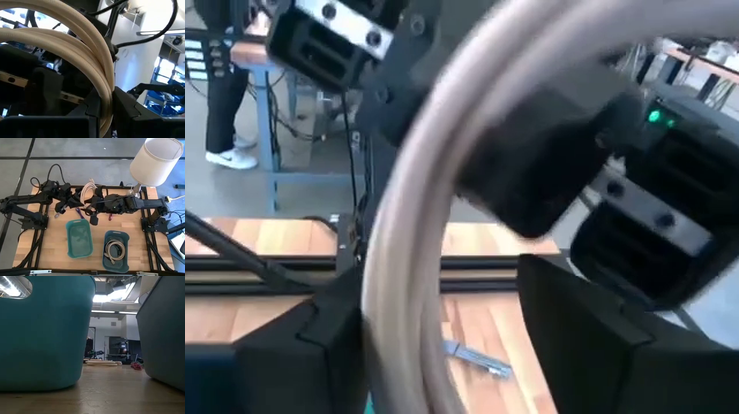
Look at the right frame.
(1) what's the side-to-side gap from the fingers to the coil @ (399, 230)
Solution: left: 1.5cm
